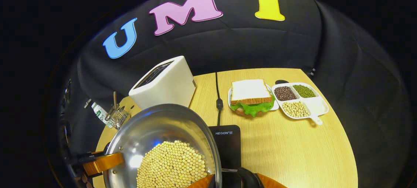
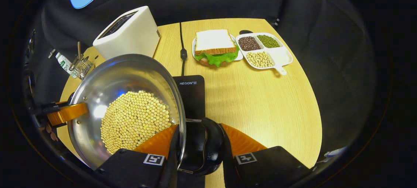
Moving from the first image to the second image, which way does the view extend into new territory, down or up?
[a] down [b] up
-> a
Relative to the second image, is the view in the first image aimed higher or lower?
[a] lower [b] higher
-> b
